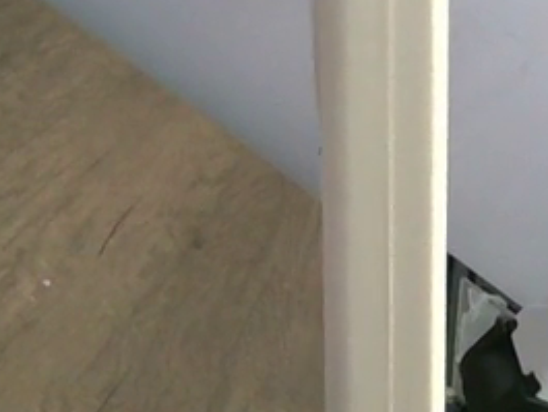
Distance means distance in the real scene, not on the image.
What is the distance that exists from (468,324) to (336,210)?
28.74 inches

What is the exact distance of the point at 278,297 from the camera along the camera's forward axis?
2.121ft

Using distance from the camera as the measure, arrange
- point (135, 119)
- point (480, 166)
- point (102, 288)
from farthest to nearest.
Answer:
point (480, 166) → point (135, 119) → point (102, 288)

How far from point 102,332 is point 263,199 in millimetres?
245

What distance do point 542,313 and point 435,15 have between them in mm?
452

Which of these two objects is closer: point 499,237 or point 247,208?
point 247,208

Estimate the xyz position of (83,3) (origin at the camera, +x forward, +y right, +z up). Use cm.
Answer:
(80.3, -17.9, 19.0)

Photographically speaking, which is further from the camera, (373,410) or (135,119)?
(135,119)

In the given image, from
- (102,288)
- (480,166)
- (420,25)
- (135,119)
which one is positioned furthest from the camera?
(480,166)

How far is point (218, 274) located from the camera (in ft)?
2.052

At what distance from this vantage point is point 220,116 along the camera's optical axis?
82.8 cm

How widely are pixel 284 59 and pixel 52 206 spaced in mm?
299

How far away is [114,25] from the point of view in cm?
80.7

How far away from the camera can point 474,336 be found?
766 mm

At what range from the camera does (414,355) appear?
7.9 centimetres

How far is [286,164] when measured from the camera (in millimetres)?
838

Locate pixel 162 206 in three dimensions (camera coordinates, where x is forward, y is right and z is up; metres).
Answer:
(0.643, -0.086, -0.001)

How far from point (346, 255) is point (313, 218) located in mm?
677

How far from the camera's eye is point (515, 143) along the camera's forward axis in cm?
77.7

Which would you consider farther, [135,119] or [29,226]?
[135,119]

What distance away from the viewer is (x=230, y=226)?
676 millimetres

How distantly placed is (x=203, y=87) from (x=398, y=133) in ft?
2.467

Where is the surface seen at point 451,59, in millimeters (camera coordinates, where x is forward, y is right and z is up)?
(751, 165, 135)
